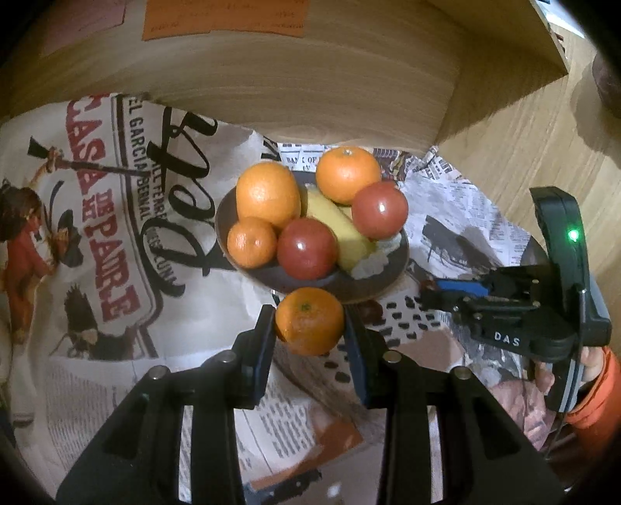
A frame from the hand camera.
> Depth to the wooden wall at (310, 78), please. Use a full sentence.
The wooden wall at (310, 78) lies at roughly 26.9 centimeters from the camera.
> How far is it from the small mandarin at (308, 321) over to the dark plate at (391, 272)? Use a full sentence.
The Euclidean distance from the small mandarin at (308, 321) to the dark plate at (391, 272) measures 12.8 centimeters.
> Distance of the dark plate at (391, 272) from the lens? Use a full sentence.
From the lens, the dark plate at (391, 272) is about 20.5 centimeters away.
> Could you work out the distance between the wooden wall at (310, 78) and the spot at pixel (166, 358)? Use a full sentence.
The wooden wall at (310, 78) and the spot at pixel (166, 358) sit about 35.6 centimeters from each other.
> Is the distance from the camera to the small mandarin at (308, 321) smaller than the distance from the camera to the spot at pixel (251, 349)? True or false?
False.
